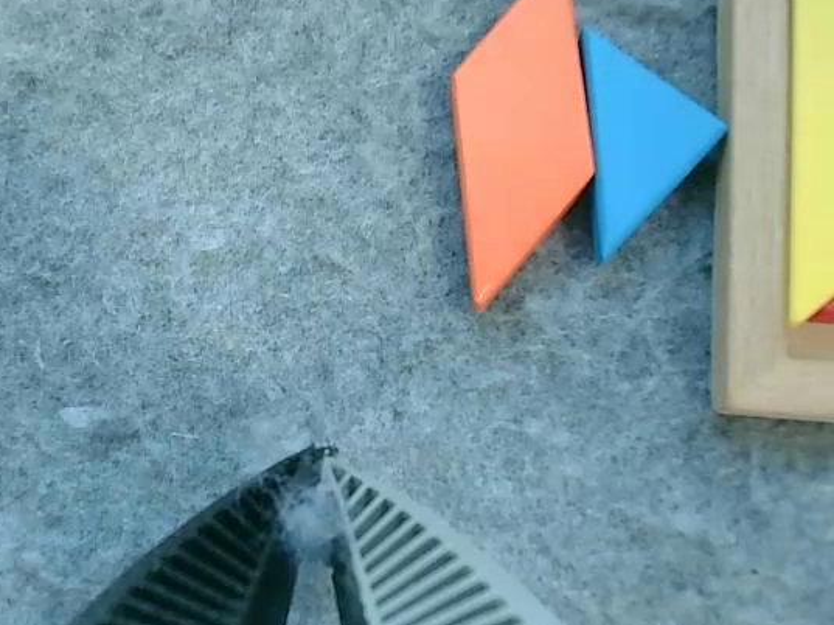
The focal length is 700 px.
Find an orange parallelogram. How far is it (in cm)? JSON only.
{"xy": [519, 137], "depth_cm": 13.5}
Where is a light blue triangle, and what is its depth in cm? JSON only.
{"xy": [640, 137], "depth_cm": 13.1}
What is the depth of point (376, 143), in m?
0.150
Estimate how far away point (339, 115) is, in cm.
15.3
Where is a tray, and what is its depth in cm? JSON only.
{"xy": [749, 300], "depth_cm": 12.4}
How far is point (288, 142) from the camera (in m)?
0.154
